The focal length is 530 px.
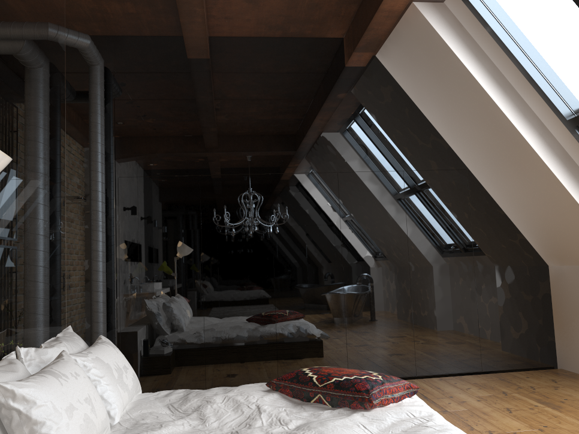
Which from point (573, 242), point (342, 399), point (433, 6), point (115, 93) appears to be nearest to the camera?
point (342, 399)

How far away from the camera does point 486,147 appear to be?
4.79 metres

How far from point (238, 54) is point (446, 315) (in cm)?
325

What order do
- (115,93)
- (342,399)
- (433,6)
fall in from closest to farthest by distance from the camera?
(342,399), (433,6), (115,93)

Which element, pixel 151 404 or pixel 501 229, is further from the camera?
pixel 501 229

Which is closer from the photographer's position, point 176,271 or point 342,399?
point 342,399

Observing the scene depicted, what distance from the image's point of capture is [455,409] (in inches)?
155

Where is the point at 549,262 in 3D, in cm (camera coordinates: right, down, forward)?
(259, 46, 527)

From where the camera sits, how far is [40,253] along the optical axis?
3.42 meters

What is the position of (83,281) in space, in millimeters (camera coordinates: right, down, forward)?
(-1860, 580, 4811)

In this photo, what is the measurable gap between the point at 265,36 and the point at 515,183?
9.03 ft

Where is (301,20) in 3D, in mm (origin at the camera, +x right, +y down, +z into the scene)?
(108, -1813, 4884)

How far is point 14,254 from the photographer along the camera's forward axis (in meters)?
3.01

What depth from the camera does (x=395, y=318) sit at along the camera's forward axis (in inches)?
201

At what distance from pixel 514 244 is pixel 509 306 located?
24.2 inches

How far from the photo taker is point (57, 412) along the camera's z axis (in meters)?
1.90

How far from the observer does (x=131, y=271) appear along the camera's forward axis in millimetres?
4865

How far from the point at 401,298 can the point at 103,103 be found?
331cm

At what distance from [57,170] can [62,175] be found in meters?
0.11

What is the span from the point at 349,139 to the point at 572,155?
6.43 ft

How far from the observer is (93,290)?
458cm

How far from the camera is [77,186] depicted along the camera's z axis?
4.88 meters

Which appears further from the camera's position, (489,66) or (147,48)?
(147,48)
